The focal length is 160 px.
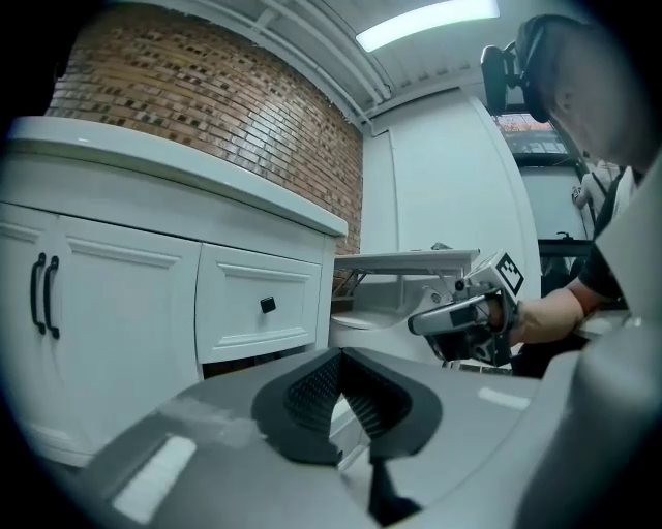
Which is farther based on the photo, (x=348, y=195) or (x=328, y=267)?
(x=348, y=195)

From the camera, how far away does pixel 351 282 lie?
116.4 cm

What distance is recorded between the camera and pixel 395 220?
1.214 m

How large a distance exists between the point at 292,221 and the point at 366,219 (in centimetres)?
114.7

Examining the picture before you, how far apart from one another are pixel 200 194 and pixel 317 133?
125.3 centimetres

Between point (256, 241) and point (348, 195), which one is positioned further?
point (348, 195)

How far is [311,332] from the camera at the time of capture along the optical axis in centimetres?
40.5

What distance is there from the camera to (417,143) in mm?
1133

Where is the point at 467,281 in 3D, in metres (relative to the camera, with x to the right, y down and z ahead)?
(0.223, 0.027, 0.214)

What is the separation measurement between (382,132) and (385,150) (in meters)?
0.298

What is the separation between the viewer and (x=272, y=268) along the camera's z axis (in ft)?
1.074

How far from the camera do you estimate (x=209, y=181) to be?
0.205 metres

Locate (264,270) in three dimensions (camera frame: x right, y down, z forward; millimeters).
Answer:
(-146, 9, 312)

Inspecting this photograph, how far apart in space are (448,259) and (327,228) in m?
0.464

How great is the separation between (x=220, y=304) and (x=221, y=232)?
132 mm

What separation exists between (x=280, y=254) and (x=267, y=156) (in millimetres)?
786

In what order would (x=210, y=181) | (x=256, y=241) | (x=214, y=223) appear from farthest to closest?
1. (x=256, y=241)
2. (x=214, y=223)
3. (x=210, y=181)

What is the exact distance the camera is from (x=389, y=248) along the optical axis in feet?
4.004

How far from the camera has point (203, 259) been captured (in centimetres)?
22.6

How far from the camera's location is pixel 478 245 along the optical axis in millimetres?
812

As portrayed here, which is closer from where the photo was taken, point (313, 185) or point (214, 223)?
point (214, 223)

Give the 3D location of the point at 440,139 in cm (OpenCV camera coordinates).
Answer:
(94.3, -111.9, 99.8)

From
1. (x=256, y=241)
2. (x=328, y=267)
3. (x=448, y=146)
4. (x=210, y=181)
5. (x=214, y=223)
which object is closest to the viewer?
(x=210, y=181)
